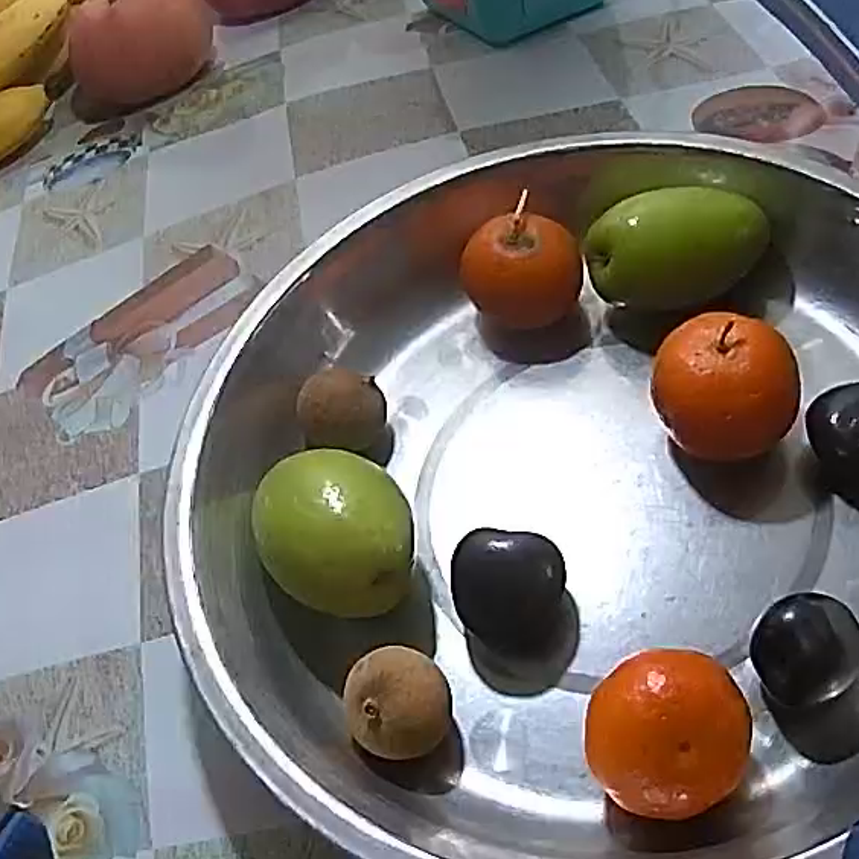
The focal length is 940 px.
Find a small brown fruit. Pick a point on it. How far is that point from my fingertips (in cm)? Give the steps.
Where the fingertips would meet: pixel (447, 802), depth ≈ 12.9 cm
Small brown fruit: pixel (398, 704), depth ≈ 21.0 cm
Ahead = object depth − fingertip depth = 21.0 − 12.9 = 8.1 cm
Right of the fingertips ≈ -1.1 cm
Down from the fingertips ≈ 0.0 cm
Straight-line distance = √(ahead² + right² + down²) = √(8.1² + (-1.1)² + 0.0²) = 8.2 cm
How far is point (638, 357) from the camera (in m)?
0.272
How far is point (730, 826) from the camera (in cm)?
19.5
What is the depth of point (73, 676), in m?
0.259
